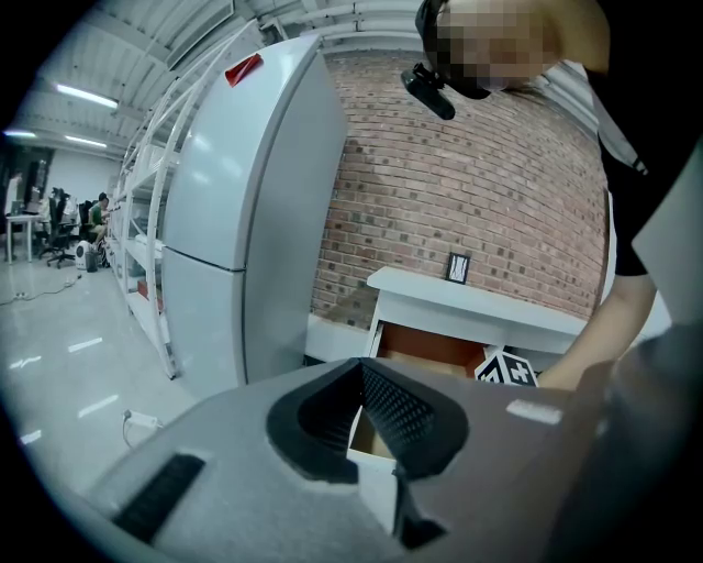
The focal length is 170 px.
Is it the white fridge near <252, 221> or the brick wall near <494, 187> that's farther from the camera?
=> The brick wall is further.
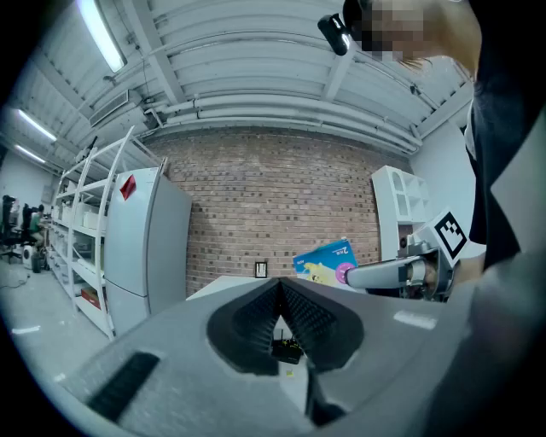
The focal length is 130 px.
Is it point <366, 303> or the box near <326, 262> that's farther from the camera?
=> The box near <326, 262> is further.
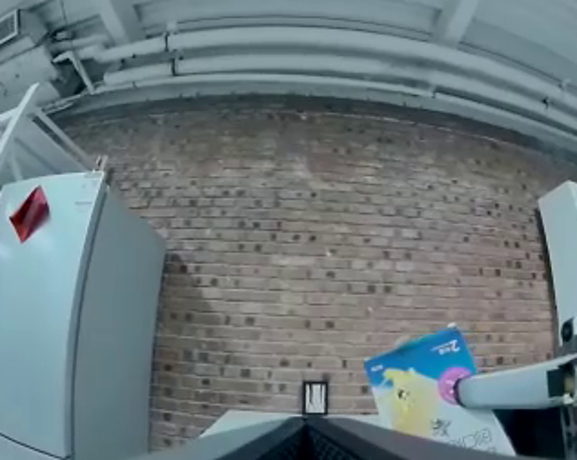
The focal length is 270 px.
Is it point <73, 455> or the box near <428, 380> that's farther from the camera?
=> Point <73, 455> is further.
